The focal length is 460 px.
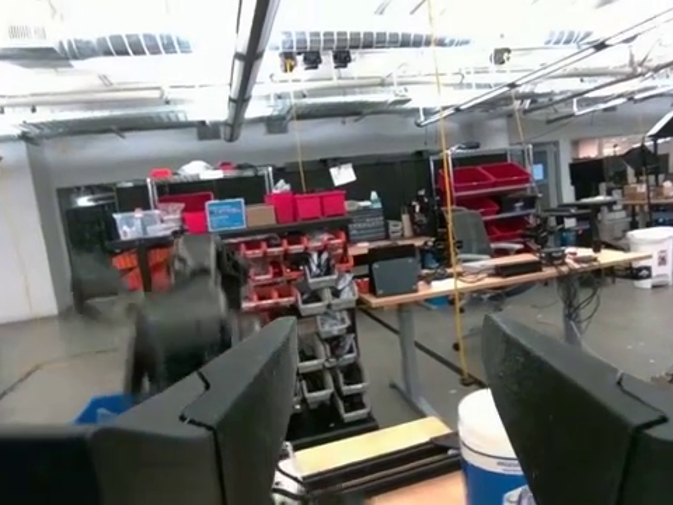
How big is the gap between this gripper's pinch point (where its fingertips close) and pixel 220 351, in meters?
0.24

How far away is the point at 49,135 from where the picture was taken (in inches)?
208.61

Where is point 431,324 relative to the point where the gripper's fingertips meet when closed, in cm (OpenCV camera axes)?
(85.6, 64.2, 404.6)

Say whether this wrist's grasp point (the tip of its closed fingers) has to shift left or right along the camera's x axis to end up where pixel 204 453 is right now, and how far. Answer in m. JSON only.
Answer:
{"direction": "left", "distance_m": 0.029}

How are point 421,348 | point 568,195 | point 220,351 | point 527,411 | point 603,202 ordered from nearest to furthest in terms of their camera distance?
point 527,411
point 220,351
point 421,348
point 603,202
point 568,195

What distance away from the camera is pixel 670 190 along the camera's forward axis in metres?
5.31

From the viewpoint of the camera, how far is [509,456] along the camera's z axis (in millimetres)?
465

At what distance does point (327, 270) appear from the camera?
2.28m

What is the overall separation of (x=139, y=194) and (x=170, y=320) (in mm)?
4312

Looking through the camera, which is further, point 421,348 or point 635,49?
point 635,49

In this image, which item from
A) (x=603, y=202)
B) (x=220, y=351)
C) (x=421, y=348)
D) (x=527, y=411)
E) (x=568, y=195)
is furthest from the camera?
(x=568, y=195)

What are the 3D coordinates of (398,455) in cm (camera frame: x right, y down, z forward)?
(10.8, 34.9, 77.9)

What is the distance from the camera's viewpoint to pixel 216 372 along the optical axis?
0.243 feet

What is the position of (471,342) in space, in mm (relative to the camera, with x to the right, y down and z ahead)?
(1041, 694, 3474)

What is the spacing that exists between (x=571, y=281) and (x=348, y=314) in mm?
1373

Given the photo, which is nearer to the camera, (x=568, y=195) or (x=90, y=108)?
(x=90, y=108)

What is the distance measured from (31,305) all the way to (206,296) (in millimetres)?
6124

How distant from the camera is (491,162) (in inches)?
205.96

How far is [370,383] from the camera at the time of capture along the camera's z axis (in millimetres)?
3007

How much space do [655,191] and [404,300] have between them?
470.3 cm

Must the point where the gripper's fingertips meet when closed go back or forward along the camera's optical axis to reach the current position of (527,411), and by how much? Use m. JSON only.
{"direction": "back", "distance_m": 0.025}

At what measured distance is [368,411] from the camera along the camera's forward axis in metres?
2.36

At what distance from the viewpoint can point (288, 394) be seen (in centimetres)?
9.5

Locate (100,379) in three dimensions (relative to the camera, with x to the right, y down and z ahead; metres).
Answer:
(-1.918, 1.033, 3.719)

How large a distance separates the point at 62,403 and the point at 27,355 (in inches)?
69.00

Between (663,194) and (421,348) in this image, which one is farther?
(663,194)

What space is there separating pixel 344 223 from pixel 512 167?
3.46 meters
